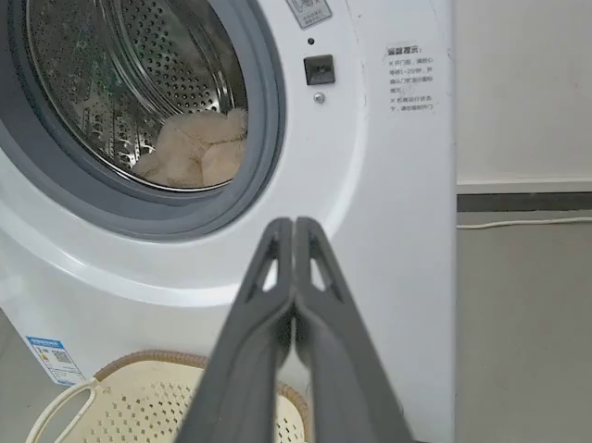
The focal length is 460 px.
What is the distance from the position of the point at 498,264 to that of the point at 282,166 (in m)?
0.58

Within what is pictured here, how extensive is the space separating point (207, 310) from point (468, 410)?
37.5 centimetres

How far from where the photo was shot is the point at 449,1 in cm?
28.1

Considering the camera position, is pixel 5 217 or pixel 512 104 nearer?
pixel 5 217

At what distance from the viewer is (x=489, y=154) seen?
0.89 m

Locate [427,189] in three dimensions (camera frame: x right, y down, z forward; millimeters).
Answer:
(102, -26, 357)

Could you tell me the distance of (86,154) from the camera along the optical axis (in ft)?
1.83

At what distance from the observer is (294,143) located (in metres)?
0.39

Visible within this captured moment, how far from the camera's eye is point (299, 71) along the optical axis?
0.35 meters

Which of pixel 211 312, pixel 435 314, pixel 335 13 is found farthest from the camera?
pixel 211 312

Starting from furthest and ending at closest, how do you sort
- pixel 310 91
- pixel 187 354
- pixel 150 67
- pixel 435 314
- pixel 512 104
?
pixel 512 104 → pixel 150 67 → pixel 187 354 → pixel 435 314 → pixel 310 91

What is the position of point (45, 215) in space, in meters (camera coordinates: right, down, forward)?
(-0.299, -0.007, 0.530)

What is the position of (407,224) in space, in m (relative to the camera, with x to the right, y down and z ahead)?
(0.091, 0.002, 0.380)

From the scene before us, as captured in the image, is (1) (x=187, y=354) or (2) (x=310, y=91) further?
(1) (x=187, y=354)

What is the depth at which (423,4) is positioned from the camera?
0.933 feet

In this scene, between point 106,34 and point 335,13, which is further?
point 106,34

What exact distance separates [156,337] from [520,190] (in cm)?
72.9

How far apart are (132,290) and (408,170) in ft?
1.19

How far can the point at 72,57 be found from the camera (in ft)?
1.84

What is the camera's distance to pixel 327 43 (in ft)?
1.09

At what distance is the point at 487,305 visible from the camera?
75.7 centimetres

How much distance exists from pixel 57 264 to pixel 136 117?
0.24 meters

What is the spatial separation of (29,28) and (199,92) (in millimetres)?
315
